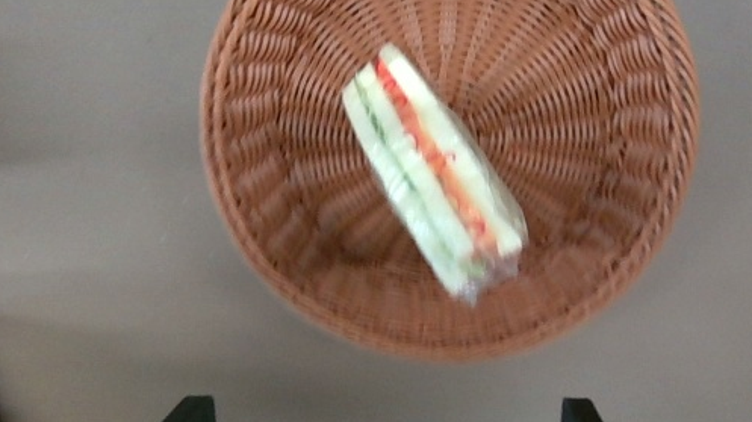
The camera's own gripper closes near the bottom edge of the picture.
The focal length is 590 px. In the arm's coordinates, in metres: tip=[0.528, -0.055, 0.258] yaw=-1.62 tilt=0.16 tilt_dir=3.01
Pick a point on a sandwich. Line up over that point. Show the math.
Sandwich: at (433, 173)
Going straight down, the gripper lands at: (415, 228)
Gap right in the picture ≈ 0.010 m
Gap up in the picture ≈ 0.026 m
Picture right, in the arm's axes = (cos(yaw), sin(yaw)) = (cos(-1.62), sin(-1.62)) = (-0.049, -0.999)
Picture up, in the arm's axes = (-sin(yaw), cos(yaw)) = (0.999, -0.049)
Move = gap right × picture right + gap up × picture up = 0.010 × (-0.049, -0.999) + 0.026 × (0.999, -0.049) = (0.025, -0.011) m
Target = tip + move = (0.528, -0.055) + (0.025, -0.011) = (0.553, -0.066) m
Length of the move = √(0.025² + (-0.011)²) = 0.027 m
Lined up before the move (within 0.02 m)? 0.027 ≥ 0.02, so no
